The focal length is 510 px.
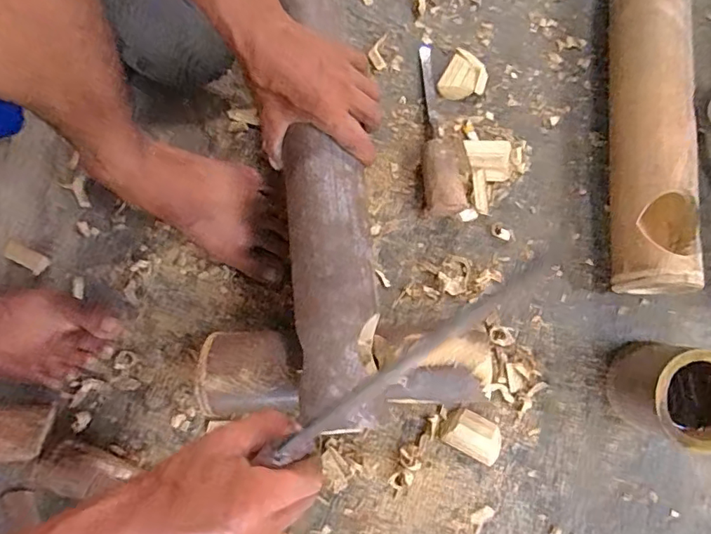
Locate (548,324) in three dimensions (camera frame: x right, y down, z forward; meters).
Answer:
(0.212, 0.064, 0.543)

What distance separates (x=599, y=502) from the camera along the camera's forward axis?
50.7 centimetres

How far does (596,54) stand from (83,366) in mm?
679

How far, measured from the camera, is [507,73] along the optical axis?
59.4cm

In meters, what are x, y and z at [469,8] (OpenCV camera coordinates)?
(0.141, -0.318, 0.615)

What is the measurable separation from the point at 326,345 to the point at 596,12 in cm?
51.9

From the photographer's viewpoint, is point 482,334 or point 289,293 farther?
point 289,293

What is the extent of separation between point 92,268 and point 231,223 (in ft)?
0.547

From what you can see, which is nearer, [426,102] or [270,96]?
[270,96]

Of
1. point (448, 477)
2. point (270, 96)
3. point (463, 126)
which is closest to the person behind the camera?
point (270, 96)

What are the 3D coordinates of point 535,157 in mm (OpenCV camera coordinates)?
(208, -127, 574)

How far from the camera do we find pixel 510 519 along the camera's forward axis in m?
0.510

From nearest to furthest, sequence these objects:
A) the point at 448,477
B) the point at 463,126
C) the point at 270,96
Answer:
the point at 270,96 < the point at 448,477 < the point at 463,126

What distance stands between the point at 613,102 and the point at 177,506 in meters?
0.553

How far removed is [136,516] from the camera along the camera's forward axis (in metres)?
0.315

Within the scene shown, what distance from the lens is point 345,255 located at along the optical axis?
457 mm

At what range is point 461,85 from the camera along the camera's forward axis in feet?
1.942

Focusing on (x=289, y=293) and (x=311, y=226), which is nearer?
(x=311, y=226)

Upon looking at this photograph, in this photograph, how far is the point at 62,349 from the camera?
553mm

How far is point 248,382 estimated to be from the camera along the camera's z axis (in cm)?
49.4

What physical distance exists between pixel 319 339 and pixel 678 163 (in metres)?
0.388

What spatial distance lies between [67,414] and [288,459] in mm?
341

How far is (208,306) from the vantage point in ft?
1.862
